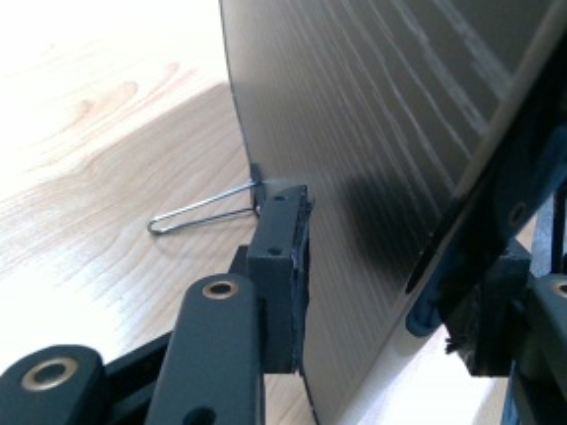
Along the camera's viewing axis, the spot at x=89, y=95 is 0.321 metres out.
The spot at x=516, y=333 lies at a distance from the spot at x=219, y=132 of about 0.292 metres.
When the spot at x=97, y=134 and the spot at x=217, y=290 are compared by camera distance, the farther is the spot at x=97, y=134.
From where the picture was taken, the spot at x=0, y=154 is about 0.270 metres away.
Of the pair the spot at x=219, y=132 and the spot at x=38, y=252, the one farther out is the spot at x=219, y=132.
